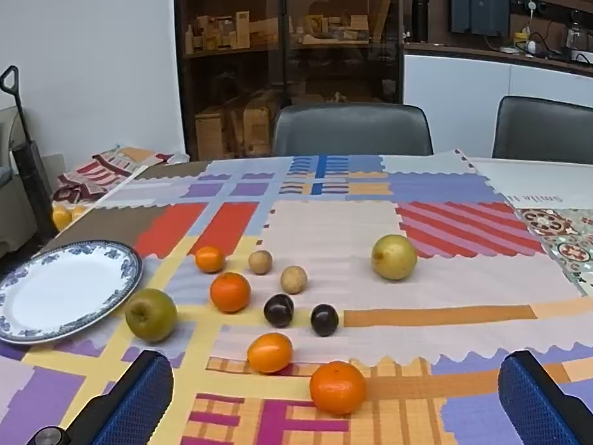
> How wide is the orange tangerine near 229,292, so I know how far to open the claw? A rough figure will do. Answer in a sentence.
The width across the orange tangerine near 229,292 works out to 4 cm.
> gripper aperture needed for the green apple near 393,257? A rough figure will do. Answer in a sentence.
The true width of the green apple near 393,257 is 5 cm.
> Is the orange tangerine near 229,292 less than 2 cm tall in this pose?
No
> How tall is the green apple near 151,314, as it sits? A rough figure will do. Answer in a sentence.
In this pose, the height of the green apple near 151,314 is 5 cm.
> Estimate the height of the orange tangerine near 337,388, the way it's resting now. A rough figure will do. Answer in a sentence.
The orange tangerine near 337,388 rises 3 cm from the table.
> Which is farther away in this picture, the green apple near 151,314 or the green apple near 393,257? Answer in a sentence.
Between the green apple near 393,257 and the green apple near 151,314, the one that lies farther from the camera is the green apple near 393,257.
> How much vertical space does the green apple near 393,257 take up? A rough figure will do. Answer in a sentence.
In this pose, the height of the green apple near 393,257 is 5 cm.
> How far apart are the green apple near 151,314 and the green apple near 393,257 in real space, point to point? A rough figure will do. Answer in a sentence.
The distance of the green apple near 151,314 from the green apple near 393,257 is about 24 cm.
